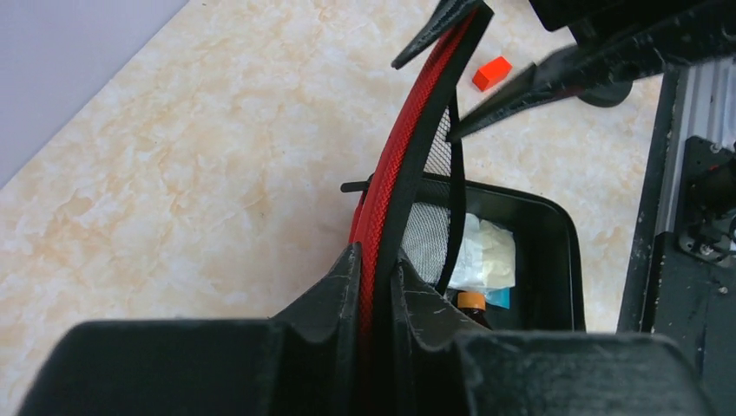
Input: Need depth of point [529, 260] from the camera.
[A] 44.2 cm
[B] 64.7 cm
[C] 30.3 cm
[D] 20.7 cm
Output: [A]
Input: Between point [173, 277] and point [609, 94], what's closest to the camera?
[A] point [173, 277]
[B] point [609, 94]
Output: [A]
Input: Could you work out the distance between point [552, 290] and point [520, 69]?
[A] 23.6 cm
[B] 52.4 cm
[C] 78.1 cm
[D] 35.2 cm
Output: [D]
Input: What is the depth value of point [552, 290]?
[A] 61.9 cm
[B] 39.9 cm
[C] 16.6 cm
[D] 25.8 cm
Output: [B]
